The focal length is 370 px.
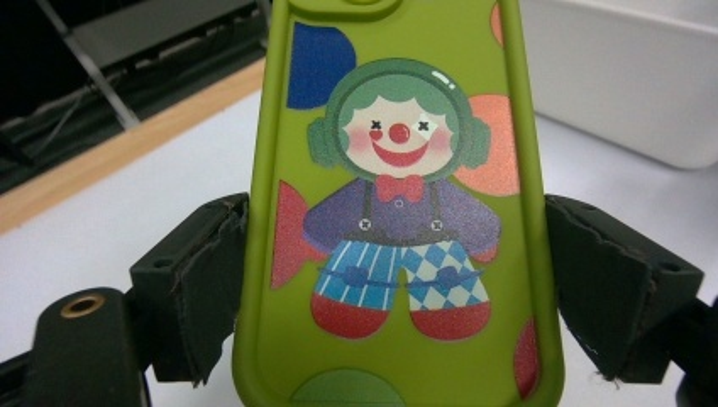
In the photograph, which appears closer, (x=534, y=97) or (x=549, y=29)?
(x=549, y=29)

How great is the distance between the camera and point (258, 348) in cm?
7.7

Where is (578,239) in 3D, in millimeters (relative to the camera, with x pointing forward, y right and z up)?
(74, 45, -7)

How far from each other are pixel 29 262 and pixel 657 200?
450mm

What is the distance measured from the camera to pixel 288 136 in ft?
0.29

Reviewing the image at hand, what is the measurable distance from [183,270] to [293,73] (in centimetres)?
5.7

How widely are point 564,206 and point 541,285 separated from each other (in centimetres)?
1.9

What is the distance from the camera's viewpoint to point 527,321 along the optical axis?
8.3 cm

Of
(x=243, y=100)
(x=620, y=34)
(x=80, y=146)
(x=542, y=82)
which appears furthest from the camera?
(x=80, y=146)

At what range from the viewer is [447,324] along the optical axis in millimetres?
79

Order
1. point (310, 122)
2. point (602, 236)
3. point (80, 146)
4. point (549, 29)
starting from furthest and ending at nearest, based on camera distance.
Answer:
point (80, 146)
point (549, 29)
point (310, 122)
point (602, 236)

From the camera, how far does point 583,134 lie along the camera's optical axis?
28.8cm

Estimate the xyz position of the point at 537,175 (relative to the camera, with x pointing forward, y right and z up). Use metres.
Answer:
(0.087, 0.043, 0.007)

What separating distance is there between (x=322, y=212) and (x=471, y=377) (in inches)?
1.91

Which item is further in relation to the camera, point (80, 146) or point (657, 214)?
point (80, 146)

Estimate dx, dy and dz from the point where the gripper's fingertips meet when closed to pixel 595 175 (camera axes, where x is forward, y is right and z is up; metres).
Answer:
(0.148, 0.159, 0.027)

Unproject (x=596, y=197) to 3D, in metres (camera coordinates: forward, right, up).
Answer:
(0.248, 0.163, 0.004)

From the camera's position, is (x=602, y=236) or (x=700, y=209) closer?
(x=602, y=236)

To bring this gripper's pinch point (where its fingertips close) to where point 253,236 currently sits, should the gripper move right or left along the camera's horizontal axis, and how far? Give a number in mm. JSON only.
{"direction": "left", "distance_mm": 34}

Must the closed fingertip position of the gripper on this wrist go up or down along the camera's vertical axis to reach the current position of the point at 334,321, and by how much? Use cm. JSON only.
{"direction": "down", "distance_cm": 1.8}

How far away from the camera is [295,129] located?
9.0 cm

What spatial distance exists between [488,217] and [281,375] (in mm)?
56

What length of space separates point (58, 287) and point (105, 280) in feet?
0.12

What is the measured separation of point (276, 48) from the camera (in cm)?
9.6

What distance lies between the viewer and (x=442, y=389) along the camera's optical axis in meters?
0.08

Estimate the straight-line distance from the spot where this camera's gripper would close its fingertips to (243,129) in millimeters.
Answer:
276

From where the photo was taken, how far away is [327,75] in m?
0.10
